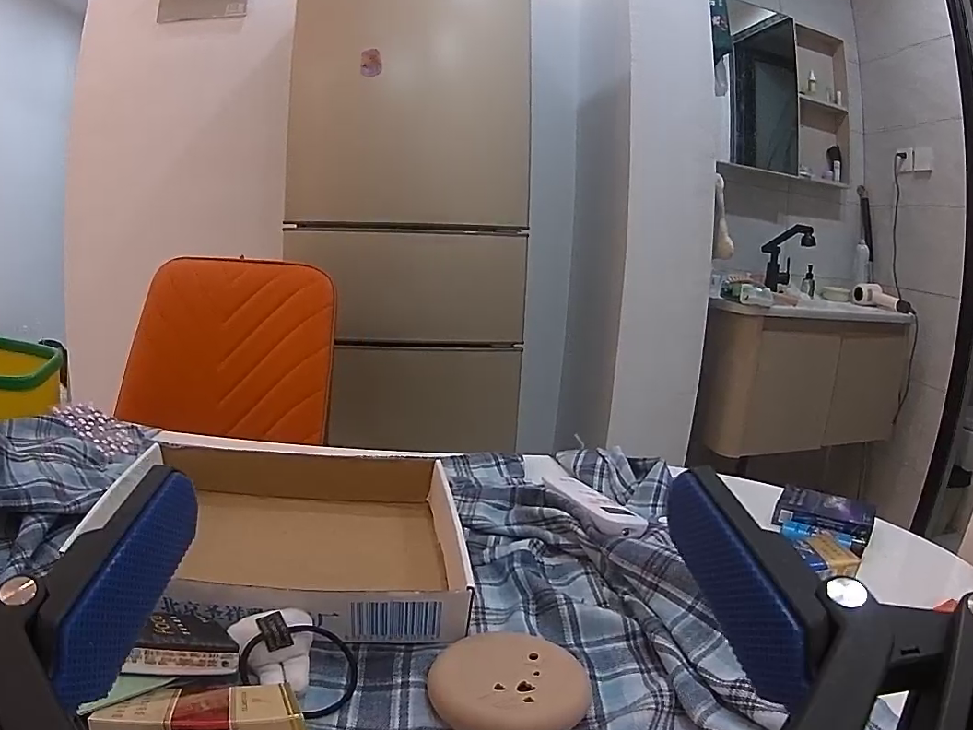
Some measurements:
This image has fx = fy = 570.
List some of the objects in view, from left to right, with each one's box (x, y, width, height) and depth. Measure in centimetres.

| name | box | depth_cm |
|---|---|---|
| orange chair | [115, 258, 220, 186] | 75.8 |
| open cardboard box | [119, 432, 355, 211] | 37.9 |
| white charger | [228, 608, 86, 88] | 23.5 |
| white power strip | [523, 455, 126, 82] | 37.6 |
| blue yellow cigarette pack | [789, 532, 72, 48] | 30.5 |

